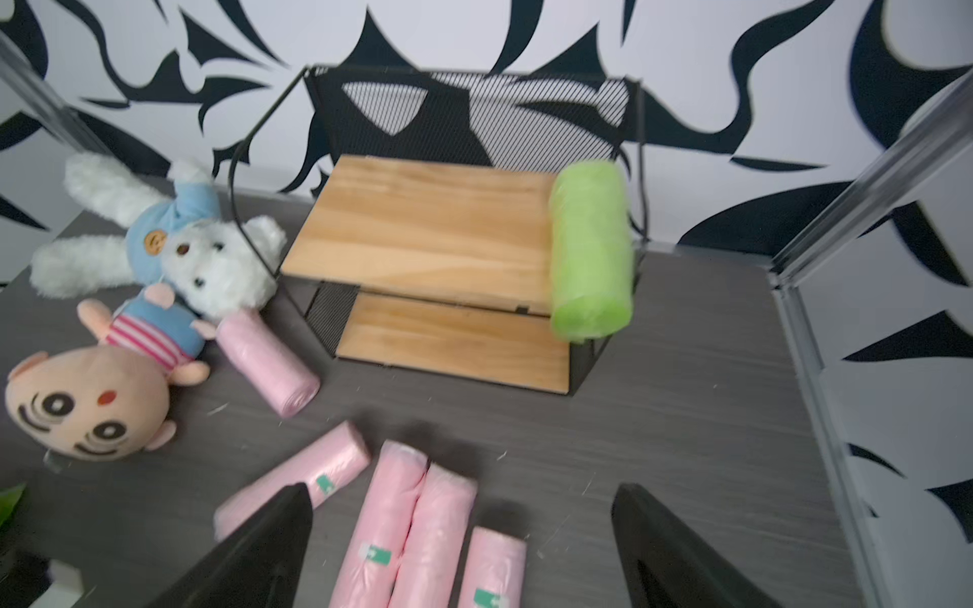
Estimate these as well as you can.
Question: What's the minimum gripper opening that fits around the lime green plastic trash-bag roll at (593, 256) (mm)? Answer in a sentence.
Answer: Side to side, the width of the lime green plastic trash-bag roll at (593, 256) is about 54 millimetres.

Question: What is the longest dimension of the lime green plastic trash-bag roll at (593, 256) (mm)? Answer in a sentence.
Answer: The estimated length of the lime green plastic trash-bag roll at (593, 256) is 137 millimetres.

Question: Guess how far the plush doll at (86, 397) is from the lens. [mm] Answer in a sentence.
Answer: Measured from the camera, the plush doll at (86, 397) is 326 millimetres away.

Question: I'd like the real length of the pink roll at (282, 378), please. [mm] Answer in a sentence.
Answer: From one end to the other, the pink roll at (282, 378) is roughly 141 millimetres.

Question: closer to camera: the lime green plastic trash-bag roll at (593, 256) or the pink roll at (282, 378)? Answer in a sentence.
Answer: Of the pink roll at (282, 378) and the lime green plastic trash-bag roll at (593, 256), the one nearer the lens is the lime green plastic trash-bag roll.

